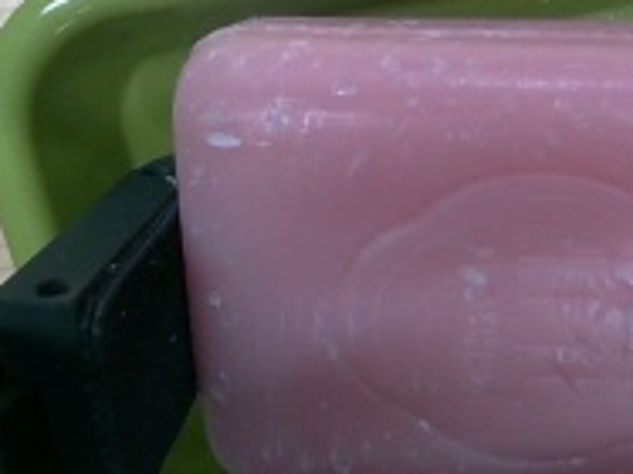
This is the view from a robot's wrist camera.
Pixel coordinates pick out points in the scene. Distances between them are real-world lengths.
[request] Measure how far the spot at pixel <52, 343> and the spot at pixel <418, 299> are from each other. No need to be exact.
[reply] 3 cm
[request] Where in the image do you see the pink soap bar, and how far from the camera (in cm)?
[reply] <566, 262>, 7 cm
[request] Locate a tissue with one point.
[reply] There isn't a tissue in this view.
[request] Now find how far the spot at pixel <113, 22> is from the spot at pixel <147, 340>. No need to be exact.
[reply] 4 cm
